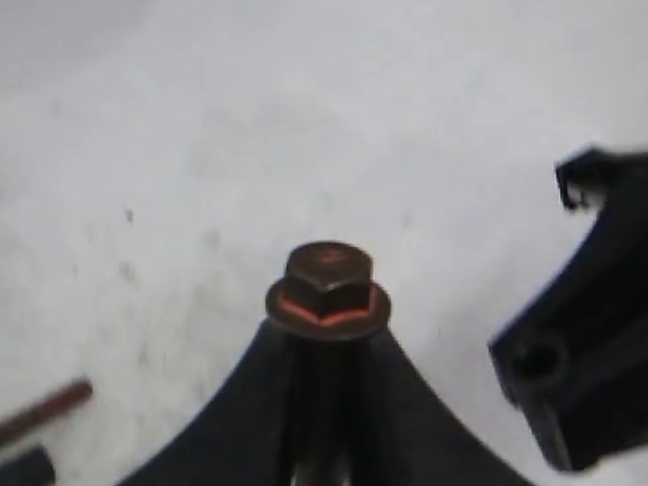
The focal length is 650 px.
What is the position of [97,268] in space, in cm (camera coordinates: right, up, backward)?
(-12.5, -1.4, -36.4)

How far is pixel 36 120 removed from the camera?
41.3cm

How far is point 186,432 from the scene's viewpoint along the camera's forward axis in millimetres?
81

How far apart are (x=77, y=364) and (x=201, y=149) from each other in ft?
0.589

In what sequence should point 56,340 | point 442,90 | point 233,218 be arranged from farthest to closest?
point 442,90 > point 233,218 > point 56,340

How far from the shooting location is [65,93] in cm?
43.7

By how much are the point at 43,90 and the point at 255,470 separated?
419 millimetres

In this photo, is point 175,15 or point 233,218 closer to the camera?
point 233,218

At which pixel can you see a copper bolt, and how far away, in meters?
[328, 290], 0.098 meters

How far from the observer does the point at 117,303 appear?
1.170ft

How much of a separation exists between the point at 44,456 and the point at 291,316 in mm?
233

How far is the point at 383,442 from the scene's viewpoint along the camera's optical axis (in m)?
0.082

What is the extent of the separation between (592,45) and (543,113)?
8.3 cm

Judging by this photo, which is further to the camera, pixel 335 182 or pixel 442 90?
pixel 442 90

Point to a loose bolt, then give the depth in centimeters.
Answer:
(4, 432), 29.5 centimeters

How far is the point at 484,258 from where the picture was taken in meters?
0.488

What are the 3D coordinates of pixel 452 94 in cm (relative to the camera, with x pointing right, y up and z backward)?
(12.4, 14.3, -62.5)

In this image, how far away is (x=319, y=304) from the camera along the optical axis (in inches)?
3.89

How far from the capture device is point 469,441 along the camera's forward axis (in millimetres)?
81
